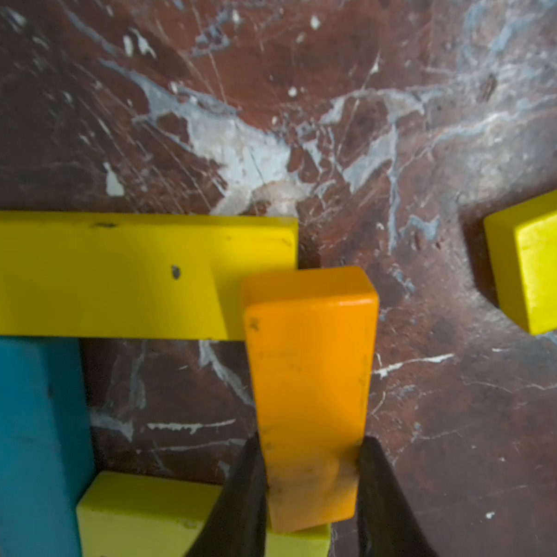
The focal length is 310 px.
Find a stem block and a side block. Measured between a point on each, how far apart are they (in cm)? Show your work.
Stem block: pixel (149, 515), depth ≈ 10.8 cm
Side block: pixel (100, 275), depth ≈ 7.9 cm
Gap across the image ≈ 7.8 cm
Depth gap = 10.8 - 7.9 = 2.9 cm
Straight-line distance = √(gap across the image² + depth gap²) = √(7.8² + 2.9²) = 8.3 cm
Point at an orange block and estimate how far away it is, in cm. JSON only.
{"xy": [311, 385], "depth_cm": 7.6}
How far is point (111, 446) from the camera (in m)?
0.116
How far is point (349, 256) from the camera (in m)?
0.093
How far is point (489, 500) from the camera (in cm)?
12.4
